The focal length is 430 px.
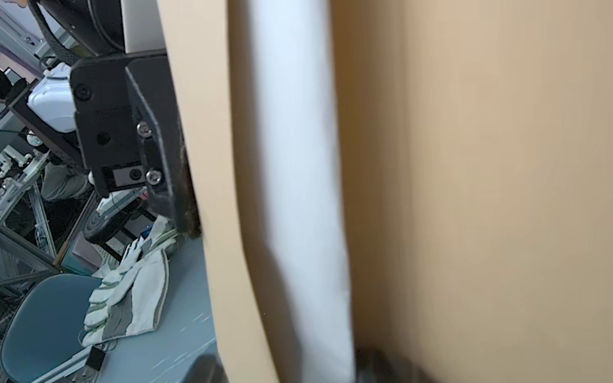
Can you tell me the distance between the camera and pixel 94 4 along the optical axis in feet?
0.664

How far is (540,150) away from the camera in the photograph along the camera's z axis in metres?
0.052

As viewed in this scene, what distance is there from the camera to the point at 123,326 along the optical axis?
0.769 m

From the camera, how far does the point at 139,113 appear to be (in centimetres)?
15.5

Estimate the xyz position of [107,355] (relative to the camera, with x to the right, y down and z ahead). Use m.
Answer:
(-0.348, 0.260, 0.760)

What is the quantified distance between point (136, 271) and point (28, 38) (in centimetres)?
41.5

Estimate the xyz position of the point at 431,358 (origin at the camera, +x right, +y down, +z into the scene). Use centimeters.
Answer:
(2.2, 2.7, 8.3)

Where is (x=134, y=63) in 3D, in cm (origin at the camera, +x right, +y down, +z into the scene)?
(-6.7, -4.6, 15.7)

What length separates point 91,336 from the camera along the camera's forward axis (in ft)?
2.661

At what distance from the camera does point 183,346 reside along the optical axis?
0.639m

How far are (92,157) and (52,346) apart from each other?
1254 millimetres

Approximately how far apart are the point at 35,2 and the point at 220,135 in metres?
0.190

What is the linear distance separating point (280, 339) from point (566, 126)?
7.0cm

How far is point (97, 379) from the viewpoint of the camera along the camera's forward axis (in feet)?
2.406

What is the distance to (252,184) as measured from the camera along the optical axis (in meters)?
0.084

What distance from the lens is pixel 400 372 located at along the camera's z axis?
87mm

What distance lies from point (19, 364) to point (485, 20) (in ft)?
4.618
